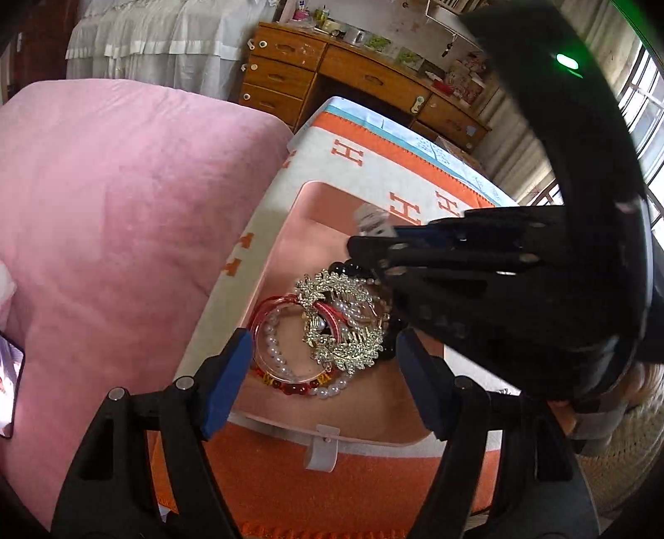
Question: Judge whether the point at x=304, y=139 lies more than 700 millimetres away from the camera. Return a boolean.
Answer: false

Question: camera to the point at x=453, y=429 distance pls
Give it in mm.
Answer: I'd estimate 55 millimetres.

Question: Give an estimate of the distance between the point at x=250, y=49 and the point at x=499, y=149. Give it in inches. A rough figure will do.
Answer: It comes to 49 inches.

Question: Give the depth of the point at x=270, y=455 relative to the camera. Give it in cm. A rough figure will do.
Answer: Approximately 13 centimetres.

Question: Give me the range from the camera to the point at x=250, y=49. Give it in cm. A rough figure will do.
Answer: The depth is 81 centimetres.

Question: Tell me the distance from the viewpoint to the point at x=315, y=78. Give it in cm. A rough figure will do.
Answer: The depth is 93 centimetres.

